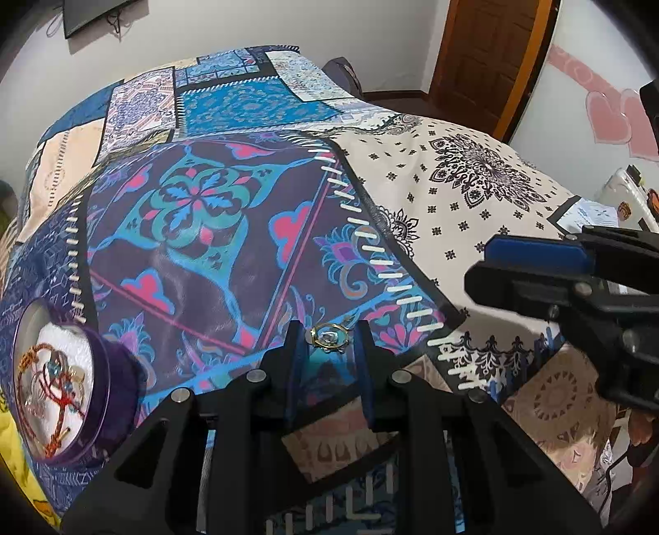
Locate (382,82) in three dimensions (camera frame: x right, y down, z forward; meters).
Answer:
(0.377, -1.345, 1.482)

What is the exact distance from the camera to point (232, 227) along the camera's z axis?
135 millimetres

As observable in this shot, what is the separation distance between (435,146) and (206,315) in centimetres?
21.2

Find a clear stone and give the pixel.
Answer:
(328, 338)

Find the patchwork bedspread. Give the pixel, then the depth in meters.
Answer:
[231,230], 0.134 meters

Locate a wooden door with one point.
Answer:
(489,54)

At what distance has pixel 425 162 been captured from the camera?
0.18 m

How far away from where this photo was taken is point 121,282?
113 mm

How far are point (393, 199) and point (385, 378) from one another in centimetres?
12.1

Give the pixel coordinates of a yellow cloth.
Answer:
(16,465)

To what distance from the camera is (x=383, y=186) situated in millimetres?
167

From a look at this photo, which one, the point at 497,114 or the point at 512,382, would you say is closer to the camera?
the point at 512,382

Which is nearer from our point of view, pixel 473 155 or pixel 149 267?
pixel 149 267

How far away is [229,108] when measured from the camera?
363 mm

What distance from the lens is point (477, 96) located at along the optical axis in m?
1.25

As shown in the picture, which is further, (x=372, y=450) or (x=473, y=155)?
(x=473, y=155)

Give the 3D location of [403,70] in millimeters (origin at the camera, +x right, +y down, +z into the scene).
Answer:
(550, -1483, 1449)

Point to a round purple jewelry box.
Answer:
[61, 390]

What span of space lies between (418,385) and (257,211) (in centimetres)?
12.2

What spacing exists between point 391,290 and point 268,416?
4.06 inches

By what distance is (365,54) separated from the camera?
1.22m

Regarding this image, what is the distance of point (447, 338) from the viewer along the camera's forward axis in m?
0.12
